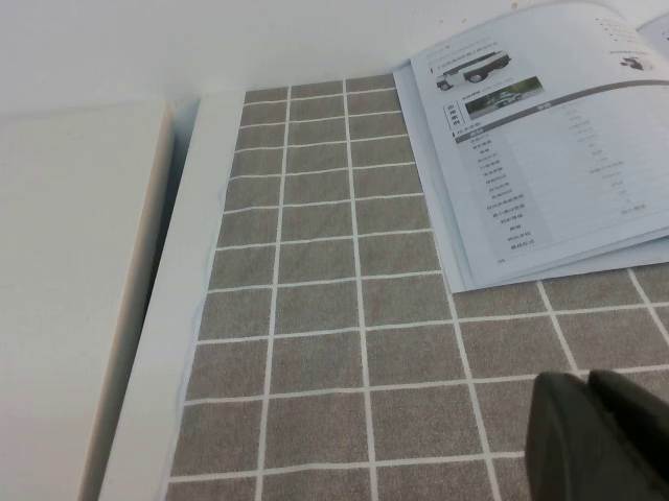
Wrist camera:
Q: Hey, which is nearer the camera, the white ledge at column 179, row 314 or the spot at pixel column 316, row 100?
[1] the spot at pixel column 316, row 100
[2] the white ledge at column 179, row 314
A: [2] the white ledge at column 179, row 314
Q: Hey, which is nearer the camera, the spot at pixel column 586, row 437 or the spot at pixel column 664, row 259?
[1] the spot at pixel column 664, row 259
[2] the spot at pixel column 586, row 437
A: [2] the spot at pixel column 586, row 437
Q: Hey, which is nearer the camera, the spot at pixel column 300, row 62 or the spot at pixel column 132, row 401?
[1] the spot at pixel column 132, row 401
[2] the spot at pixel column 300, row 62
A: [1] the spot at pixel column 132, row 401
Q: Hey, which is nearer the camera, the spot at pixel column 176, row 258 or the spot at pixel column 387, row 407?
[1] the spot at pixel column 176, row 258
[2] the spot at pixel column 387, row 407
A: [2] the spot at pixel column 387, row 407
